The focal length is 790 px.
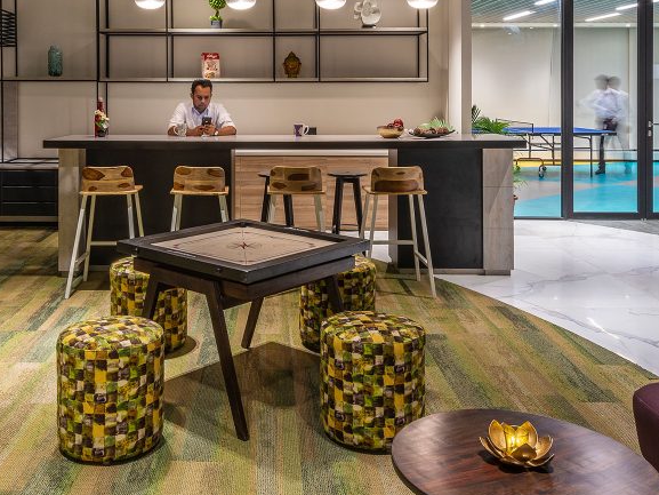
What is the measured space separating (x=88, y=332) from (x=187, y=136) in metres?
3.50

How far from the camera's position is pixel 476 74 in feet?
32.4

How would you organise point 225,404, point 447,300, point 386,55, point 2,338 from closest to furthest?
point 225,404 → point 2,338 → point 447,300 → point 386,55

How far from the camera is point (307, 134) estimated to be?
867 cm

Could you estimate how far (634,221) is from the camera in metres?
9.78

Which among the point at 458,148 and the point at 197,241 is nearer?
the point at 197,241

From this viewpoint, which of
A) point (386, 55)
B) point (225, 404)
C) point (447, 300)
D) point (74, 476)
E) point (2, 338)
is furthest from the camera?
point (386, 55)

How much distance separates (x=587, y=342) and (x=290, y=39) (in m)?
5.43

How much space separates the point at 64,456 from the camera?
9.42 ft

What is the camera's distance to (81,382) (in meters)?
2.74

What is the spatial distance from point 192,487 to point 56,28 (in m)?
7.33

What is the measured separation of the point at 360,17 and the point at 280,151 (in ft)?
8.27

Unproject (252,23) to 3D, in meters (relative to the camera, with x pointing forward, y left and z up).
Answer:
(8.78, 0.87, 2.53)

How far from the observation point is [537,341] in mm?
4627

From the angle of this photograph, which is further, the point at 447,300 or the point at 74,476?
the point at 447,300

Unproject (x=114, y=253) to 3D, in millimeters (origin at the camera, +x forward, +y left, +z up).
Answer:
(6217, 1729, -48)

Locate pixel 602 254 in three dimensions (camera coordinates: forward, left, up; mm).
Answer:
(7552, -2454, -49)

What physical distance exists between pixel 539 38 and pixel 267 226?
22.1 feet

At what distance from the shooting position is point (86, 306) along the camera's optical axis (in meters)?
5.10

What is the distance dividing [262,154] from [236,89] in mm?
2138

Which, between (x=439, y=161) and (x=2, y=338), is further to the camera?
(x=439, y=161)

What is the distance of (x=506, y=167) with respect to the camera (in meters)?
6.22

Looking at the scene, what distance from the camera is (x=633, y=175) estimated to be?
9900 mm
